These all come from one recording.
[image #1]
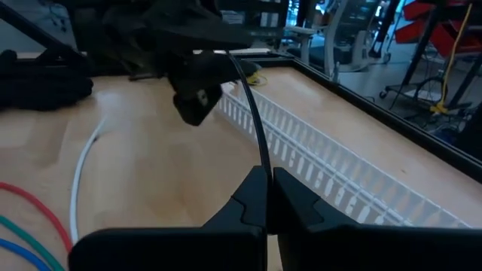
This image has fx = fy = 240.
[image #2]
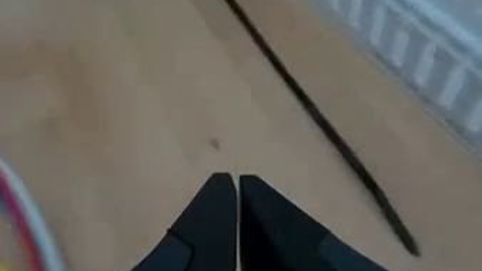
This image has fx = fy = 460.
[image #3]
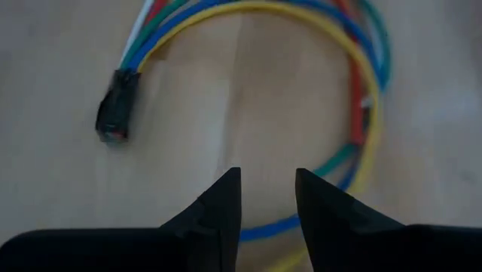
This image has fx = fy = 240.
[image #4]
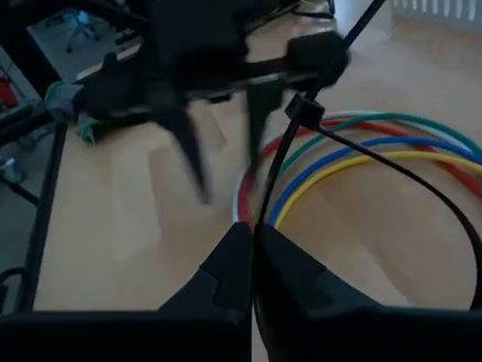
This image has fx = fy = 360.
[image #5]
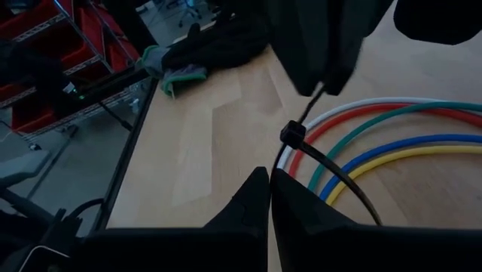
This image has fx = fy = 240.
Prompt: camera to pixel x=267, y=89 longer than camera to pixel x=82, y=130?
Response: No

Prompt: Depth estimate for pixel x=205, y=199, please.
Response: 8.7 inches

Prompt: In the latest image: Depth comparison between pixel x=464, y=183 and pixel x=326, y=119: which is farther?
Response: Pixel x=326, y=119

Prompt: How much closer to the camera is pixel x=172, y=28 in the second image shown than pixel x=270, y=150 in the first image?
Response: 2.7 inches

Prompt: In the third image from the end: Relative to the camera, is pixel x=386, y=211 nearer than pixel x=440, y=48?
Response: Yes

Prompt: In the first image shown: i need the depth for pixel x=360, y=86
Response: 118.4 inches

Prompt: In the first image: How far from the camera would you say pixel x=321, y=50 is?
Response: 75.8 inches

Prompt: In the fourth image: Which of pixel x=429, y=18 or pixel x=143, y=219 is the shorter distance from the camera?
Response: Pixel x=143, y=219

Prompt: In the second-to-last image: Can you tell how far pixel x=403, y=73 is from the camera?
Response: 13.9 inches

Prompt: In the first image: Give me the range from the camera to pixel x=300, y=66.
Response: 26.4 inches

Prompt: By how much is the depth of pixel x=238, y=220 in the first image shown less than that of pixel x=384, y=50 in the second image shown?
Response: 7.0 inches

